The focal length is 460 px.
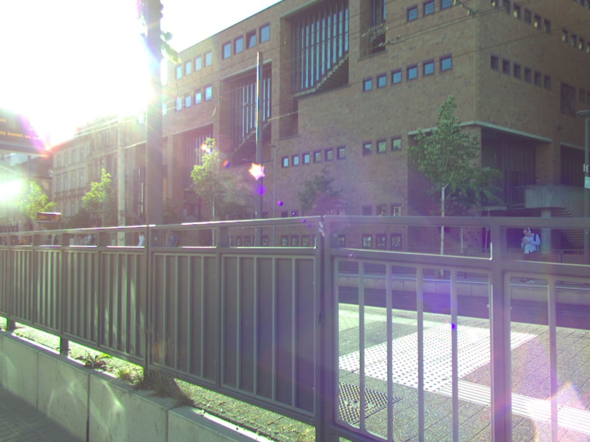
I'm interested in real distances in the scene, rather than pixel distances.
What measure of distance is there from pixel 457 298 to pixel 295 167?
89.6ft

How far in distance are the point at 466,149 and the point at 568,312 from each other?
679cm

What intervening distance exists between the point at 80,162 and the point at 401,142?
176 ft

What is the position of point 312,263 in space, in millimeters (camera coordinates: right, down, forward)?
(738, 1690, 19076)

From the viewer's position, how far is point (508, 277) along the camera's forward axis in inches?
537

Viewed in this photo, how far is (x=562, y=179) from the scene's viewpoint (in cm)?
3421

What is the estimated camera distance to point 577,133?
3328 cm

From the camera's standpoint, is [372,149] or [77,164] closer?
[372,149]

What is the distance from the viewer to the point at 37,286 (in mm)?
4247

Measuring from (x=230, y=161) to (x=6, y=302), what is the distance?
41.6 metres

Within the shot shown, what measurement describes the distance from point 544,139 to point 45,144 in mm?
30766

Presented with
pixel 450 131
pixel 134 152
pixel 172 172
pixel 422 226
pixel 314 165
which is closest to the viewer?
pixel 450 131

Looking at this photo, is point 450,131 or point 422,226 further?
point 422,226

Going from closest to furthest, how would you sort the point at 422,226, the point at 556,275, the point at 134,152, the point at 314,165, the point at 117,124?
the point at 117,124, the point at 556,275, the point at 422,226, the point at 314,165, the point at 134,152

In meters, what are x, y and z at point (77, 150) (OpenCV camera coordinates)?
(-31.22, -9.77, 69.60)

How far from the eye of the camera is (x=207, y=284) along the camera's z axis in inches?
635

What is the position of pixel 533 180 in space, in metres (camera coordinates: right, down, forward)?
(17.01, -2.82, 32.13)

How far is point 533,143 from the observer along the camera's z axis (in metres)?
31.5

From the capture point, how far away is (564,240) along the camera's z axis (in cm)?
3844

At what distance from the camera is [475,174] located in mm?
27326

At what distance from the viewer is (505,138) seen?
99.8 feet

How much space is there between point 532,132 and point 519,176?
9.79 feet

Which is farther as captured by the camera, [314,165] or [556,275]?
[314,165]
